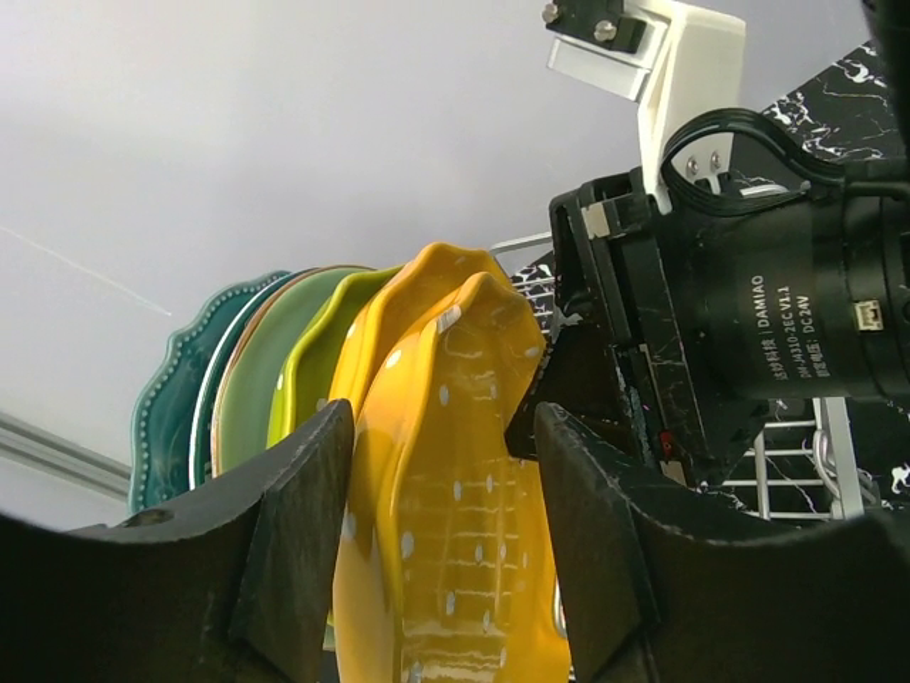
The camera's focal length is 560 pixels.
- Assuming x increases rightward, does the mint green plate located at (x=253, y=366) have a larger x-coordinate than the image's centre pixel?
- No.
- Suppose the image is mirrored so that its top and bottom trade places. Is the mint green plate located at (x=253, y=366) then on the right or left side?
- Left.
